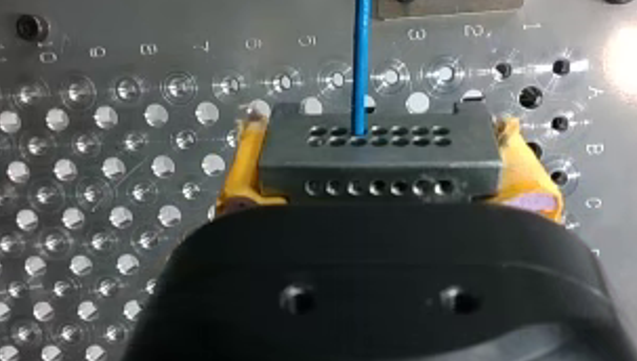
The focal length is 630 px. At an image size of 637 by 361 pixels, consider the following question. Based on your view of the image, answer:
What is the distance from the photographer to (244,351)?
68 mm

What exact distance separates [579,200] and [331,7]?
4.55 inches

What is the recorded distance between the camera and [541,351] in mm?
65

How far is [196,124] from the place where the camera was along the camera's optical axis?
245 millimetres

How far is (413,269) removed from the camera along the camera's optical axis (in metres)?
0.076

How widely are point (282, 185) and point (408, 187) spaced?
0.075 ft

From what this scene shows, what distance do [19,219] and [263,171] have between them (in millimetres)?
189

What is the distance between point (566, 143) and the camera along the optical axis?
22.5cm

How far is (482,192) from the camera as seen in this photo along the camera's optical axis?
11.1 cm

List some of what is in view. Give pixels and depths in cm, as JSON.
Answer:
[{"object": "connector", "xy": [377, 152], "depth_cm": 11.4}, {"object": "table", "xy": [49, 244], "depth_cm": 26.7}]

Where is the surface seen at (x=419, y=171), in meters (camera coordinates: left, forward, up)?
(-0.018, 0.111, 0.002)

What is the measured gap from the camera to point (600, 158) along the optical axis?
0.224 meters

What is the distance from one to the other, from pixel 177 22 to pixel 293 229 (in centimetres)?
17.4

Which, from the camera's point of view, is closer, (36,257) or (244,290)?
(244,290)

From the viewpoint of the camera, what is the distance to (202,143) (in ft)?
0.810

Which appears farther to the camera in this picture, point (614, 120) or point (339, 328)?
point (614, 120)

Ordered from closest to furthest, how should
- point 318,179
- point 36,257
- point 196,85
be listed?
point 318,179 < point 196,85 < point 36,257

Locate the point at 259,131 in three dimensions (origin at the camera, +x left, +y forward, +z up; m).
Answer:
(0.012, 0.129, 0.010)
